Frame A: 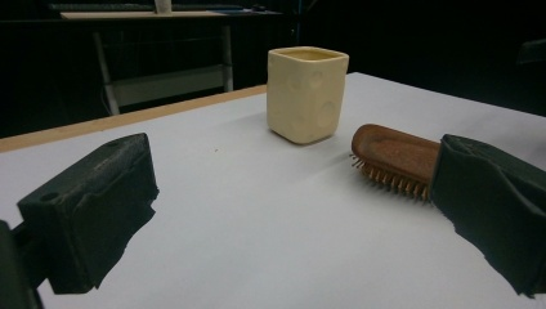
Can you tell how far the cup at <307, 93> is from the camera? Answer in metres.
Looks like 0.328 m.
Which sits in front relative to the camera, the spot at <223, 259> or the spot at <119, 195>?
Going with the spot at <119, 195>.
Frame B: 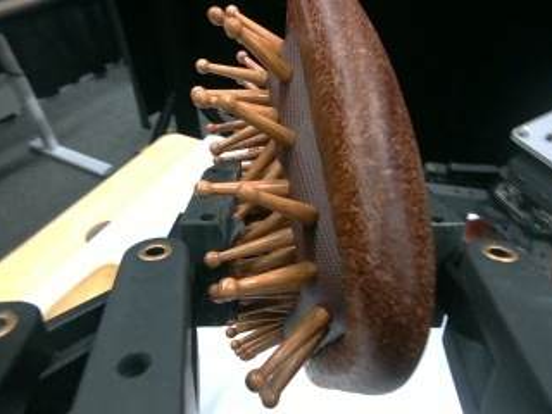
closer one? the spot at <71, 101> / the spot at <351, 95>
The spot at <351, 95> is closest.
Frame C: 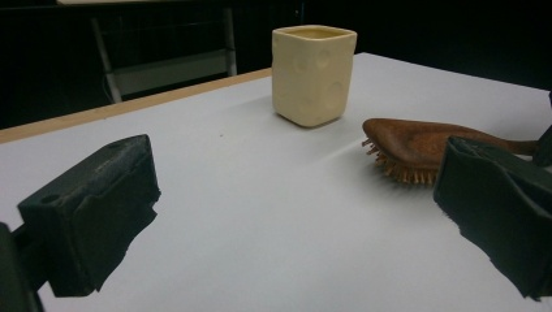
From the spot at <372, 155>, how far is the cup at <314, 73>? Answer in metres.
Roughly 0.113 m in a straight line.
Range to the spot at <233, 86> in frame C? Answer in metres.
Its depth is about 0.506 m.
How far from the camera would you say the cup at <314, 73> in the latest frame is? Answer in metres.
It's roughly 0.317 m from the lens.
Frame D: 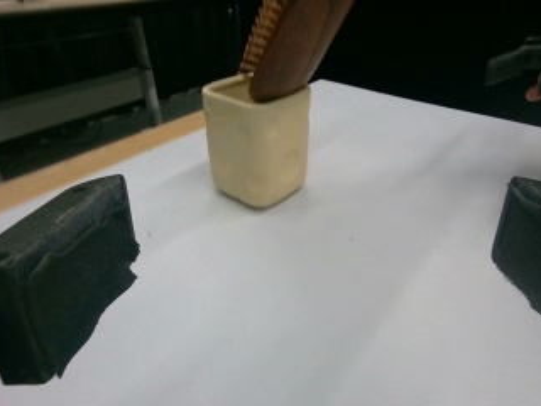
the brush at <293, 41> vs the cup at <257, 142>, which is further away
The cup, I'd say.
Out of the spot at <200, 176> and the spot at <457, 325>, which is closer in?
The spot at <457, 325> is closer.
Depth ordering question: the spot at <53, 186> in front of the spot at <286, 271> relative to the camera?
no
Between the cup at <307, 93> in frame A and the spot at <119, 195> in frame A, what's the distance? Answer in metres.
Around 0.279 m, point to point.
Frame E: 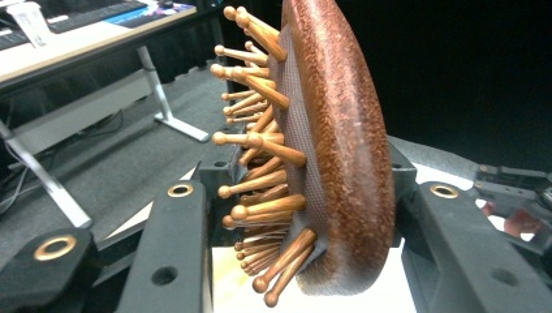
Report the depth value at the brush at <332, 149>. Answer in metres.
That's 0.066 m.
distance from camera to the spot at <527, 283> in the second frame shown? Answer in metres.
The depth is 0.069 m.
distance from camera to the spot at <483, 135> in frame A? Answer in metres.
That's 0.417 m.
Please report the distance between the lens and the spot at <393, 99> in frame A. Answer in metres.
The spot at <393, 99> in frame A sits about 0.552 m away.
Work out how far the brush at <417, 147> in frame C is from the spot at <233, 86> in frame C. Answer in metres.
My estimate is 0.345 m.
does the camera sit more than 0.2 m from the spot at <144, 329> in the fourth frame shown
yes
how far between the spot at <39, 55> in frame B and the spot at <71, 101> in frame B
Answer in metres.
~0.266 m
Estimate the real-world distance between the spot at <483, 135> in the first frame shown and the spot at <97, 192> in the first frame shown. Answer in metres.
Estimated: 0.504 m.
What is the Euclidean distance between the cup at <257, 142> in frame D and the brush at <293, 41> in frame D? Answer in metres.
My estimate is 0.088 m.
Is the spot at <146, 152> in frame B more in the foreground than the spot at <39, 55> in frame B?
yes
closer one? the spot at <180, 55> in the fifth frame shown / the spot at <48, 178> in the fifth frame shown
That's the spot at <48, 178> in the fifth frame shown.
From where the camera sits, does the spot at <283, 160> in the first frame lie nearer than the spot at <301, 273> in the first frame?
no
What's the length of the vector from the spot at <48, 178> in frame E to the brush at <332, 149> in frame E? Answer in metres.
They're about 1.755 m apart.
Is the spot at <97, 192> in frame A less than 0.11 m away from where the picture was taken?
yes
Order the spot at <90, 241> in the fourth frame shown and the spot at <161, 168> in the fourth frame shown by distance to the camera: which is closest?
That would be the spot at <90, 241> in the fourth frame shown.
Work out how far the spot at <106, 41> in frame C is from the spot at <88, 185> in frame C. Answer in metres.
1.734 m or so.
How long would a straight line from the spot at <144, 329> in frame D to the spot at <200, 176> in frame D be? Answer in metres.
They're about 0.209 m apart.
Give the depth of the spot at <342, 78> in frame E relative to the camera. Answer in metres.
Roughly 0.068 m from the viewpoint.
